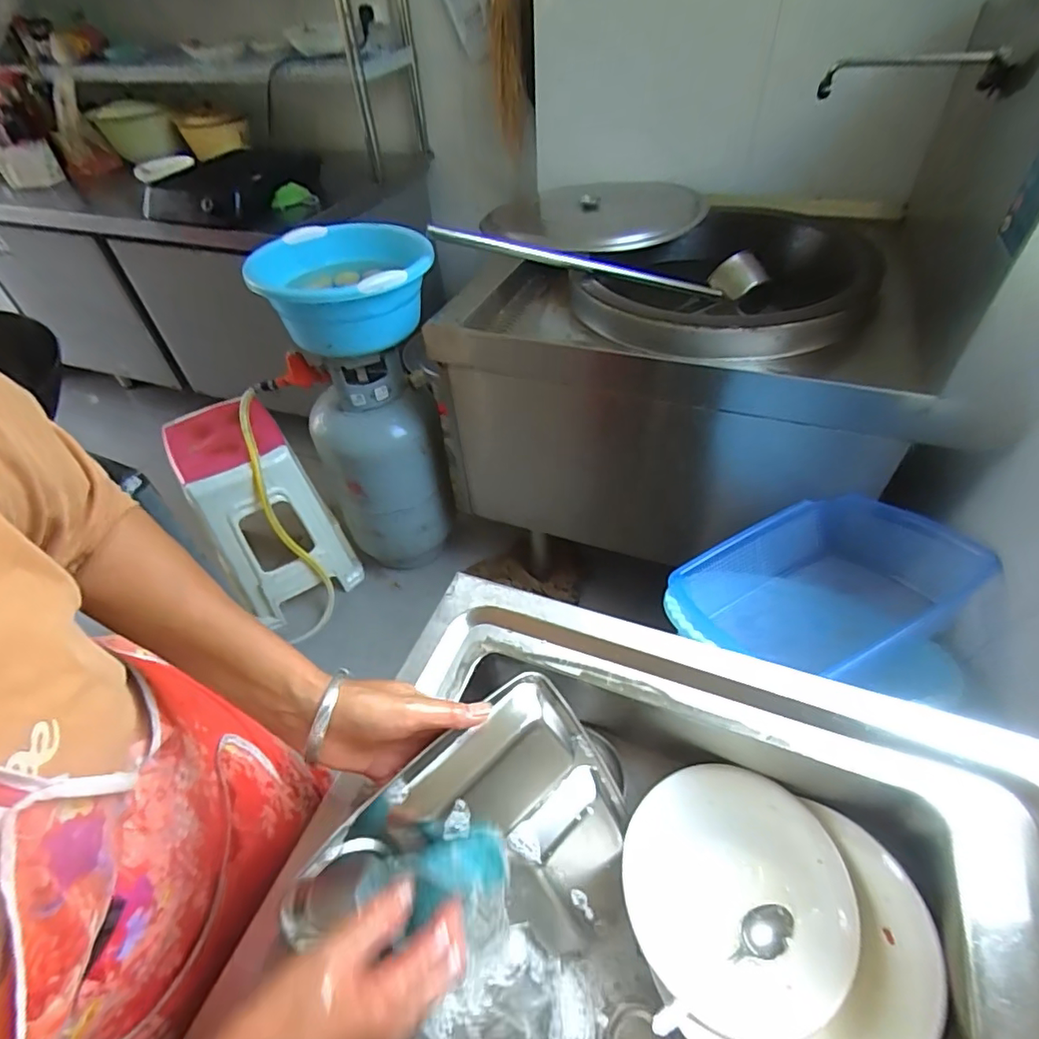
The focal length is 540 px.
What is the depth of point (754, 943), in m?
0.434
